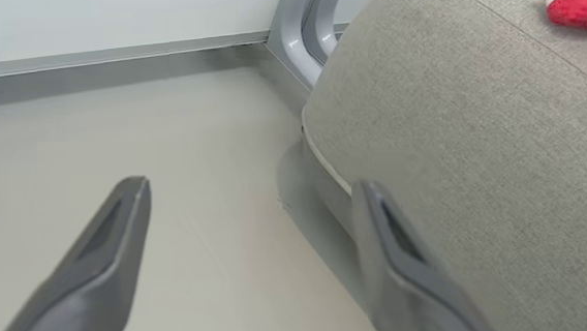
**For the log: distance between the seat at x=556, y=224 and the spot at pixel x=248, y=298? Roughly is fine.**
295mm

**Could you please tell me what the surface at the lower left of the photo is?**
A smooth, pale grey floor.

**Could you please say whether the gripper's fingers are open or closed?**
The gripper's fingers are open, with a wide gap between them.

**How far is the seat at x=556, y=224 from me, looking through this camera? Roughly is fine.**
382mm

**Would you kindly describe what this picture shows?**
Two grey gripper fingers point toward a plain floor beside a large piece of grey upholstered furniture, with a white wall behind and part of a bright red item at the top right corner.

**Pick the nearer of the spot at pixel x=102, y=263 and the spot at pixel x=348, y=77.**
the spot at pixel x=102, y=263

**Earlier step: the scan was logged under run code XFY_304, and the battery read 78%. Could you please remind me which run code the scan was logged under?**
XFY_304

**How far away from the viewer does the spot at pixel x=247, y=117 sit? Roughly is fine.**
735mm

